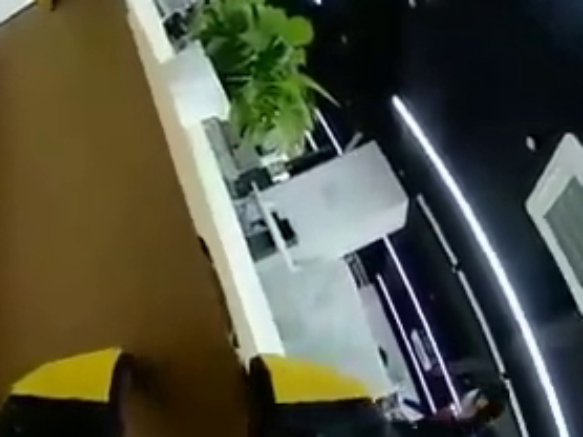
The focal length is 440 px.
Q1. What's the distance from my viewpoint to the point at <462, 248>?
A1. About 479.6cm.

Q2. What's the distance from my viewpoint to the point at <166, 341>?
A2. About 12.7cm.

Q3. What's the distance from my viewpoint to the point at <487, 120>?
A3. About 317.0cm.

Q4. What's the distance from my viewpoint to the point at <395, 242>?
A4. About 614.0cm.

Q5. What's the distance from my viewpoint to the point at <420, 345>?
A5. About 600.8cm.

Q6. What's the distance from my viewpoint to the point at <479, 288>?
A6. About 473.5cm.

